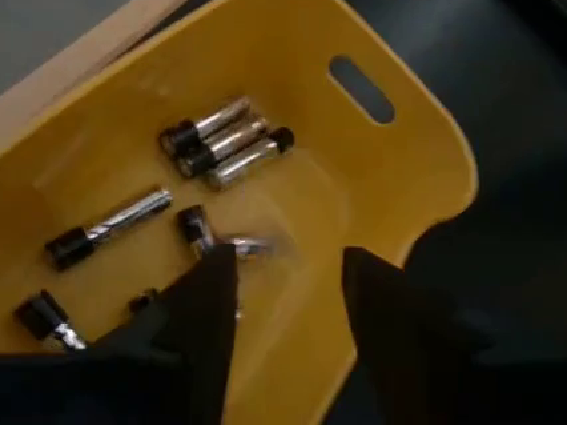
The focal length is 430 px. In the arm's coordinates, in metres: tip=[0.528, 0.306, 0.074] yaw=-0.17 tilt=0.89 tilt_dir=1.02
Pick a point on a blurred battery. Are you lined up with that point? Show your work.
Blurred battery: at (248, 249)
Spot straight below the gripper: (211, 305)
Gap right in the image ≈ 0.013 m
Gap up in the image ≈ 0.021 m
Image right, in the arm's axes = (cos(yaw), sin(yaw)) = (cos(-0.17), sin(-0.17)) = (0.986, -0.169)
Image up, in the arm's axes = (-sin(yaw), cos(yaw)) = (0.169, 0.986)
Move = gap right × image right + gap up × image up = 0.013 × (0.986, -0.169) + 0.021 × (0.169, 0.986) = (0.016, 0.019) m
Goal = tip + move = (0.528, 0.306) + (0.016, 0.019) = (0.544, 0.325) m
Length of the move = √(0.016² + 0.019²) = 0.025 m
Lined up (within 0.02 m)? 0.025 ≥ 0.02, so no
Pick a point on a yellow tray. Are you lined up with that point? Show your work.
Yellow tray: at (405, 119)
Spot straight below the gripper: (211, 305)
Gap right in the image ≈ 0.054 m
Gap up in the image ≈ 0.062 m
Image right, in the arm's axes = (cos(yaw), sin(yaw)) = (cos(-0.17), sin(-0.17)) = (0.986, -0.169)
Image up, in the arm's axes = (-sin(yaw), cos(yaw)) = (0.169, 0.986)
Move = gap right × image right + gap up × image up = 0.054 × (0.986, -0.169) + 0.062 × (0.169, 0.986) = (0.064, 0.052) m
Goal = tip + move = (0.528, 0.306) + (0.064, 0.052) = (0.592, 0.358) m
Length of the move = √(0.064² + 0.052²) = 0.082 m
Lined up (within 0.02 m)? 0.082 ≥ 0.02, so no
